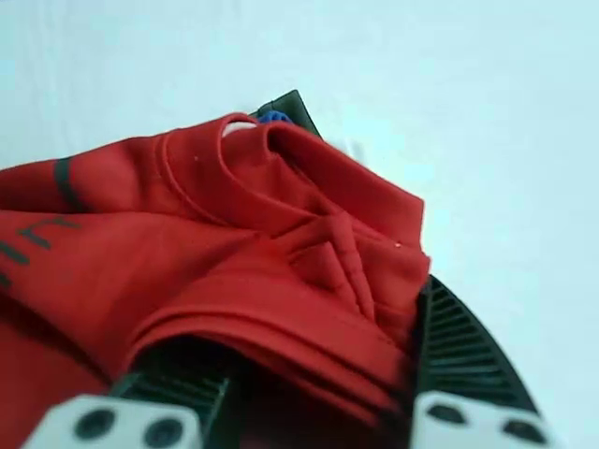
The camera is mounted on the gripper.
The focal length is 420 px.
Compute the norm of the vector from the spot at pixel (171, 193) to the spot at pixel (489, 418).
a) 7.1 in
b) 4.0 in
b) 4.0 in
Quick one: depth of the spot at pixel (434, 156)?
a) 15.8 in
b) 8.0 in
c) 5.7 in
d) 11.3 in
b) 8.0 in
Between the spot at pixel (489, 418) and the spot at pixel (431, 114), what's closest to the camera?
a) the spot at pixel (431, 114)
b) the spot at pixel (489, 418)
b) the spot at pixel (489, 418)
